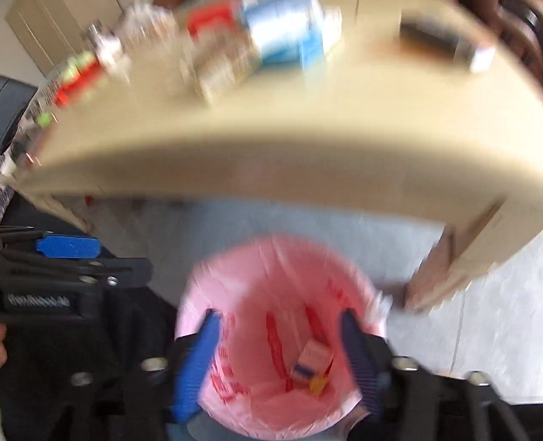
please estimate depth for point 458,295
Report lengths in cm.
46
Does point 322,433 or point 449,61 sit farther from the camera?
point 322,433
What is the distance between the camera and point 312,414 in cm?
24
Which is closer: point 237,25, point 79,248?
point 79,248
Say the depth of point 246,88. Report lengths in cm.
21
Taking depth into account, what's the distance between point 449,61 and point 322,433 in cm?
65
